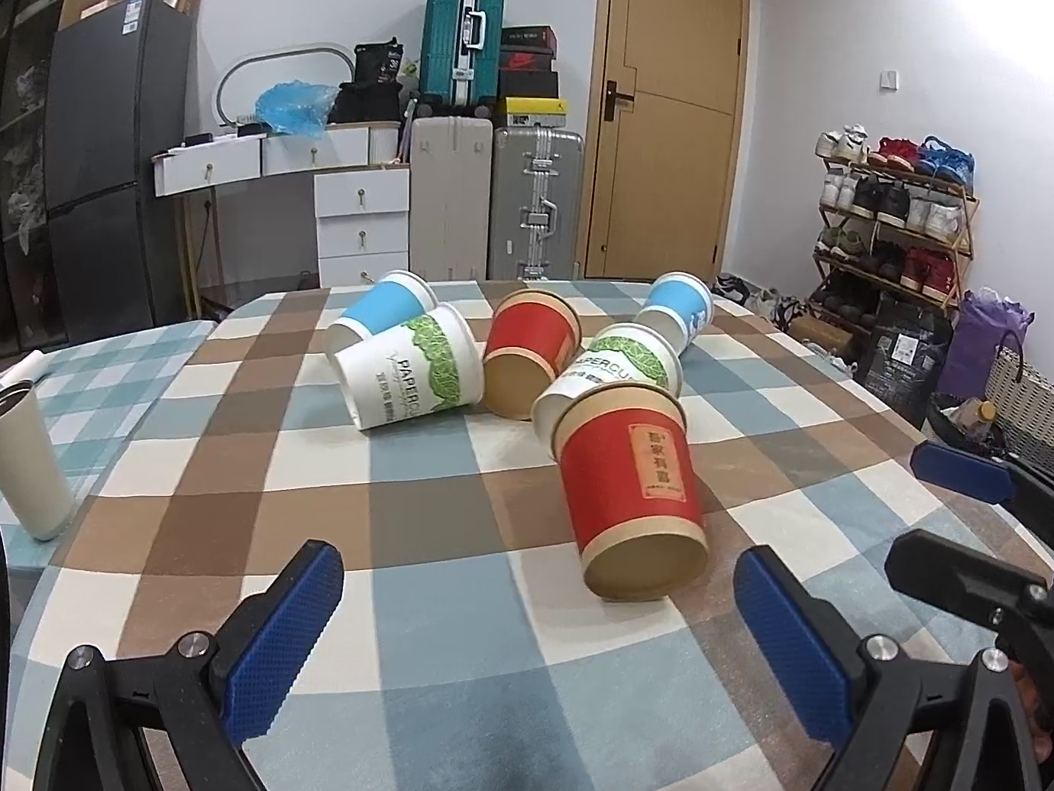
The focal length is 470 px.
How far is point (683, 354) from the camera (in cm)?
45.5
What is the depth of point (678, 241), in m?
2.616
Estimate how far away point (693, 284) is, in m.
0.441
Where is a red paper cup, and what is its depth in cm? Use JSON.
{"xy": [619, 444], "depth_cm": 20.3}
